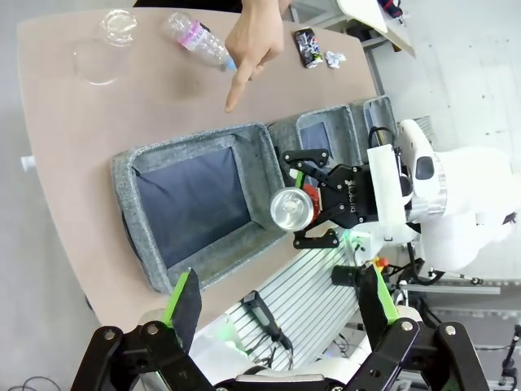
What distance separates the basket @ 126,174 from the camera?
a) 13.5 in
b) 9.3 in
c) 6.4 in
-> a) 13.5 in
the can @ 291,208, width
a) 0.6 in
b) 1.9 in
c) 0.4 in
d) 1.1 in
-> b) 1.9 in
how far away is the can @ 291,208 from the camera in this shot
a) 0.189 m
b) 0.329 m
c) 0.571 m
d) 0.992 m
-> b) 0.329 m
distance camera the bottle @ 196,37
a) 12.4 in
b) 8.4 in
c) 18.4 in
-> c) 18.4 in
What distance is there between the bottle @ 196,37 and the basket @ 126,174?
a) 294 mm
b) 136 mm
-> a) 294 mm
